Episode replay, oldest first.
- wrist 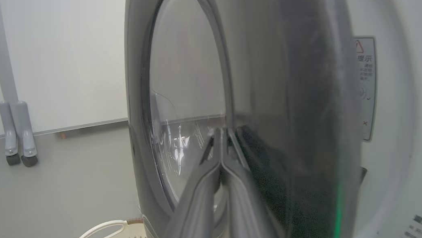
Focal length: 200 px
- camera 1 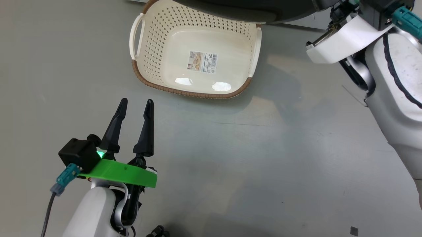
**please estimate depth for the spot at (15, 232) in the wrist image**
52.3 centimeters

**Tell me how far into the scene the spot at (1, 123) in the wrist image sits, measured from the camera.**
87.2 centimeters

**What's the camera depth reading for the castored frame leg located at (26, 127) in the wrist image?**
90.0 centimeters

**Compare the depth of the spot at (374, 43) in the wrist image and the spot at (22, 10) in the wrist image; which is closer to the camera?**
the spot at (374, 43) in the wrist image

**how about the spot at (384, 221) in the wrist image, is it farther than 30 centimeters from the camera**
no

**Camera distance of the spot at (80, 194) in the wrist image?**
67.9 centimeters

